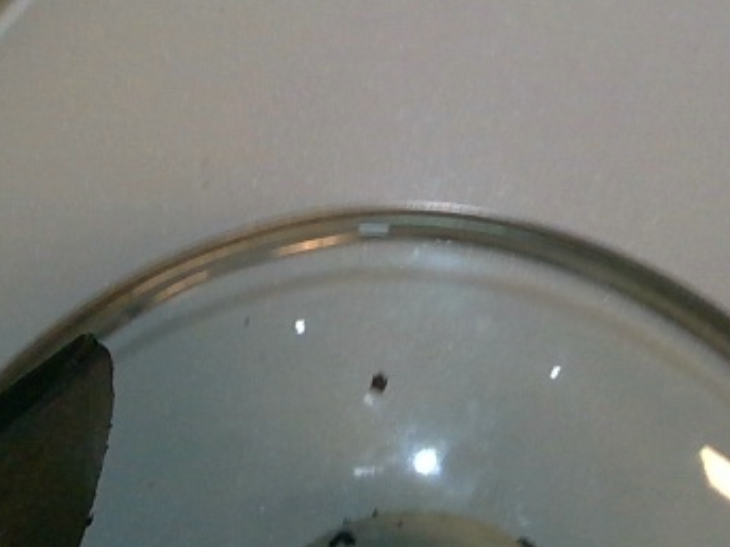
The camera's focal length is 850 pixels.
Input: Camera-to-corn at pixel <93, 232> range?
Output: I'd need a view that shows the corn, and this one doesn't.
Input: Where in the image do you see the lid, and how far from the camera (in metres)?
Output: <405, 375>, 0.217 m
